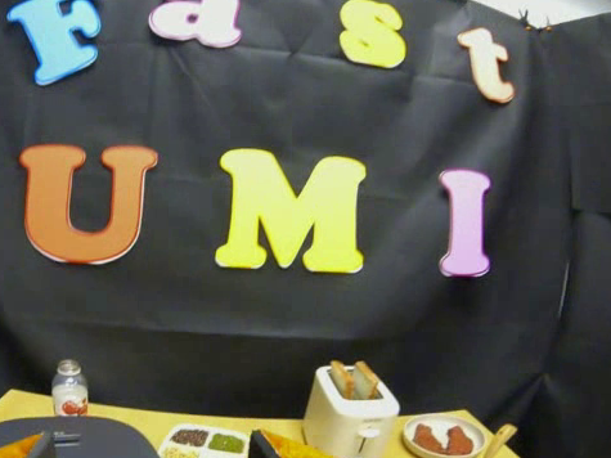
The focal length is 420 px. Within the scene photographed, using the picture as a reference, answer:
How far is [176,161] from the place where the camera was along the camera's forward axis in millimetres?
870

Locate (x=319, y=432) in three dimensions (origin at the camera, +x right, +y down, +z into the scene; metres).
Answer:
(0.048, 0.381, 0.620)

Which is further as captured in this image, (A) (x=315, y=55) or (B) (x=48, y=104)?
(A) (x=315, y=55)

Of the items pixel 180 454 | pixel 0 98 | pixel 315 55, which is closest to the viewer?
pixel 180 454

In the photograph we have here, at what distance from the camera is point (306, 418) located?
0.735m

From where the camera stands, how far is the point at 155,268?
845 millimetres

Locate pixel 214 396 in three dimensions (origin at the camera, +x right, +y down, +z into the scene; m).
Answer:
(-0.190, 0.438, 0.857)

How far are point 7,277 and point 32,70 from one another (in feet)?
1.896

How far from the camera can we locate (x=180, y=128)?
87.3 cm

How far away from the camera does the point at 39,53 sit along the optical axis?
2.477 feet

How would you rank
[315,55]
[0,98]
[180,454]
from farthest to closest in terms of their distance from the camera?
[315,55] → [0,98] → [180,454]

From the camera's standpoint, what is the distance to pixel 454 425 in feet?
2.536

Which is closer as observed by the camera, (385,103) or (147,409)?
(147,409)

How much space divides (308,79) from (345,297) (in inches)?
23.23

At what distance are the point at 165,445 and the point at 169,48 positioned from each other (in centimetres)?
97.3

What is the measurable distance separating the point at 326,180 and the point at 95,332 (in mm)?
658

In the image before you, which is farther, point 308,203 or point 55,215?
point 308,203

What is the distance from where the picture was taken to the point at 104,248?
0.812 meters

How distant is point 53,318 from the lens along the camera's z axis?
0.762 metres

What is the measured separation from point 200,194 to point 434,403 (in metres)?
0.824

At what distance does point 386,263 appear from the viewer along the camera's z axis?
977mm

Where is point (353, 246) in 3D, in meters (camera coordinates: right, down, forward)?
(0.114, 0.044, 0.969)

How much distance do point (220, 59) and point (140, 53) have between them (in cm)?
19.0
